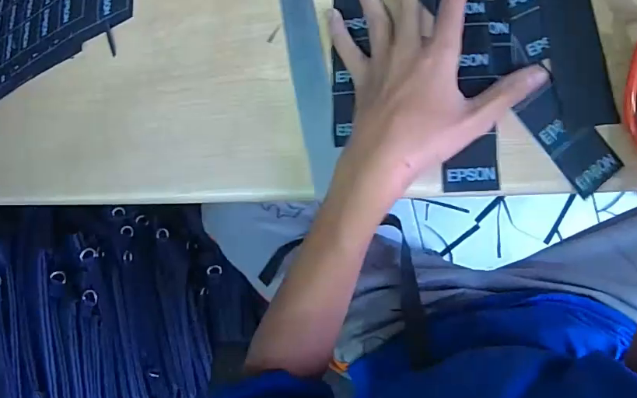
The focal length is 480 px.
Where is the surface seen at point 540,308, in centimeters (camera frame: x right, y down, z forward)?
(24.3, 12.6, 48.4)

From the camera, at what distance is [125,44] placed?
0.415m

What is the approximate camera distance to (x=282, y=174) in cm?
35.5

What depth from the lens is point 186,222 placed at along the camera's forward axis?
2.807 feet

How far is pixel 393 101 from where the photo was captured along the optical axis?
0.279m

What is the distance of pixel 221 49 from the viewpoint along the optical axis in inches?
14.82

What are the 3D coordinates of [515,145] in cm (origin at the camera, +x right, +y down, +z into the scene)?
(13.1, -3.6, 30.0)

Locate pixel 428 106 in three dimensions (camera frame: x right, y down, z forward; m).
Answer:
(0.066, -0.056, 0.279)

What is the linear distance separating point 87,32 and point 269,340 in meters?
0.350

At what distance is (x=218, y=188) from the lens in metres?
0.372

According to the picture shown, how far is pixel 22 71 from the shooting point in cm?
47.1

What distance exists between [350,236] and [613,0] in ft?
0.823

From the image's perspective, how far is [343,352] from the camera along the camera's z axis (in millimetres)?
582

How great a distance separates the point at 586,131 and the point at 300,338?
24.7cm

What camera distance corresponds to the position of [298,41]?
355 mm
